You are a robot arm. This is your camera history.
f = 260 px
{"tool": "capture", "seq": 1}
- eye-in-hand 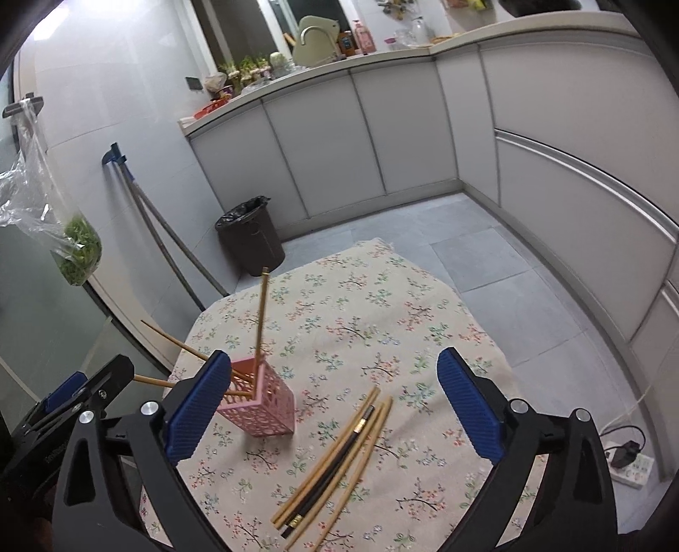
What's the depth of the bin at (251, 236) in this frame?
About 1083mm
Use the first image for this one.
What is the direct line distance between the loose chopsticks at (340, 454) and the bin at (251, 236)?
About 978mm
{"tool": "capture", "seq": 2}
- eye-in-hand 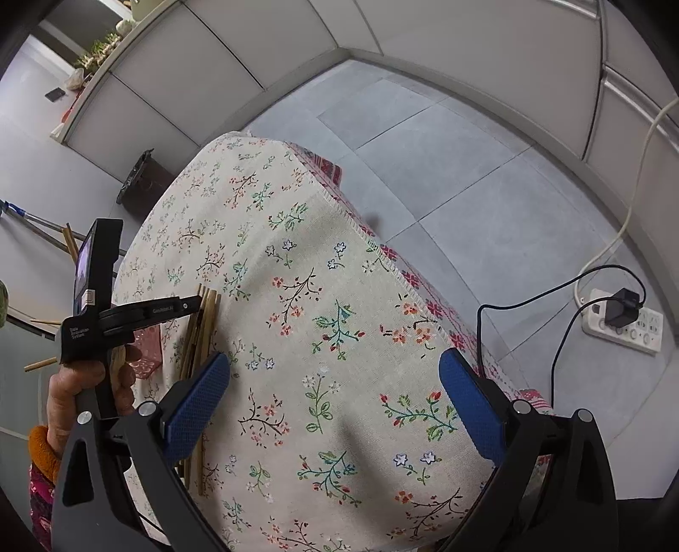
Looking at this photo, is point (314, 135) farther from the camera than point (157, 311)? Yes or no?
Yes
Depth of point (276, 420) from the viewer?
About 189mm
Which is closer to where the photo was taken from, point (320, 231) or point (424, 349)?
Point (424, 349)
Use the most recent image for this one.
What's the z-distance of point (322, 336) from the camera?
About 197mm
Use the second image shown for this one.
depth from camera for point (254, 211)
About 296mm
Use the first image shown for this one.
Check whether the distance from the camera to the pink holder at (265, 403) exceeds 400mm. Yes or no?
No
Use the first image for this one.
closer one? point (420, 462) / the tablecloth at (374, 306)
Point (420, 462)
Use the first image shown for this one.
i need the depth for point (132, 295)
About 470mm
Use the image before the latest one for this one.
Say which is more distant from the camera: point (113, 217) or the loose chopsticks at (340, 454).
Point (113, 217)
